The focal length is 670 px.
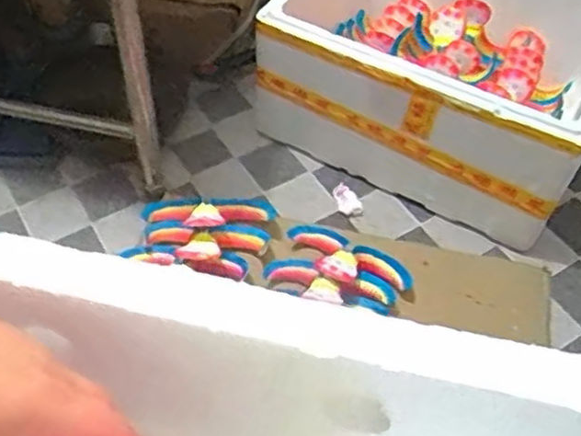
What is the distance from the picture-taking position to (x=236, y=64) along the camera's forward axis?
1.492 metres

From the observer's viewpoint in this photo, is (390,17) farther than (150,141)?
Yes

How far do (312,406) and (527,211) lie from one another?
37.25 inches

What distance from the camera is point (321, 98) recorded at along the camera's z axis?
1275 mm

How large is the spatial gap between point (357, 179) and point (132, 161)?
0.453m

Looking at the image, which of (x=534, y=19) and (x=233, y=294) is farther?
(x=534, y=19)

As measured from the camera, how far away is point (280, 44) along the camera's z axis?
1.242 m

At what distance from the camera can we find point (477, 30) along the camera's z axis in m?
1.395

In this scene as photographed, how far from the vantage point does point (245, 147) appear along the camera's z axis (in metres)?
1.483

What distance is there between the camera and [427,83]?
112.5 cm

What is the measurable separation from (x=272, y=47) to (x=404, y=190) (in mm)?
379

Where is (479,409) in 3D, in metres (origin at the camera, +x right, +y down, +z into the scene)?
(0.078, 0.079, 0.286)

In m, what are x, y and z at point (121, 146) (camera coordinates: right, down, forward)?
(-0.325, -0.137, 1.284)

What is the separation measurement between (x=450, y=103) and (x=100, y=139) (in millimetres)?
656

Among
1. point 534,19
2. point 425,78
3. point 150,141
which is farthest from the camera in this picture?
point 534,19

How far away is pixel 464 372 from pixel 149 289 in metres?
0.141

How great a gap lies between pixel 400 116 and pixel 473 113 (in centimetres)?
14.3

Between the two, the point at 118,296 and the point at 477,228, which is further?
the point at 477,228

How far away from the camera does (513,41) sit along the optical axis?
141.3cm

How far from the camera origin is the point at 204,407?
37.4cm

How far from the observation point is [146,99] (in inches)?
45.87

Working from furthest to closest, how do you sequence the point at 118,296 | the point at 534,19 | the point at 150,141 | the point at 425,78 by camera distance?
the point at 534,19 > the point at 150,141 > the point at 425,78 > the point at 118,296

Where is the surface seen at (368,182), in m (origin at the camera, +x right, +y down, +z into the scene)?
(0.157, -0.072, 1.371)
